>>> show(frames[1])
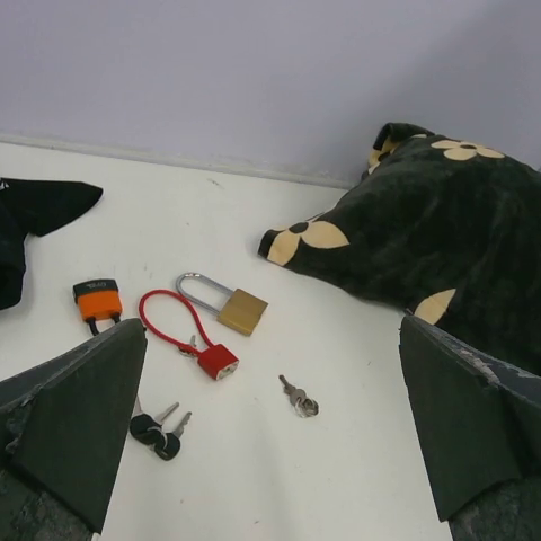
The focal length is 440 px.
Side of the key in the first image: left.
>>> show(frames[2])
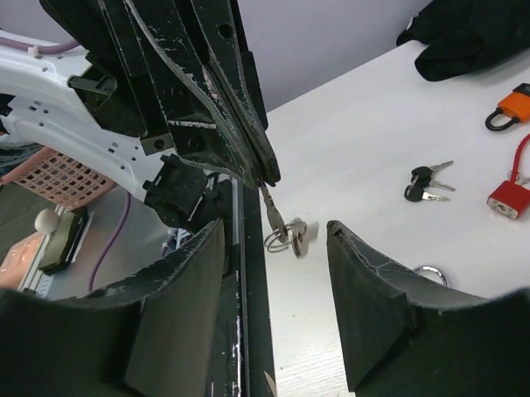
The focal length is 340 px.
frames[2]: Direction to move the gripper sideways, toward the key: right.
